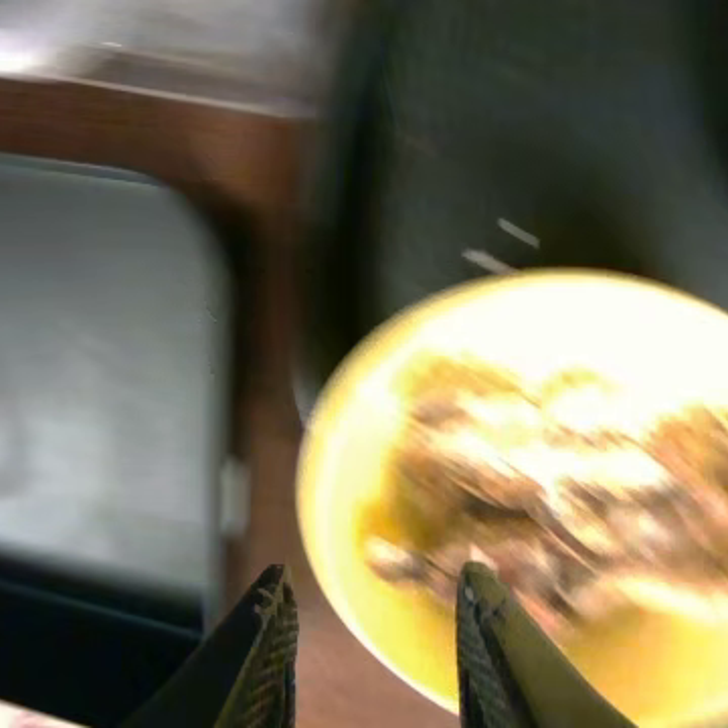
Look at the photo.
The yellow bowl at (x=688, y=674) is located 11.6 cm from the end effector's fingertips.
Along the tool axis, the black tray at (x=553, y=114) sits beyond the tool tip by 10.4 cm.
The planar move that aligns the end effector with the black tray at (x=553, y=114) is 4.4 cm to the right and 5.7 cm up.
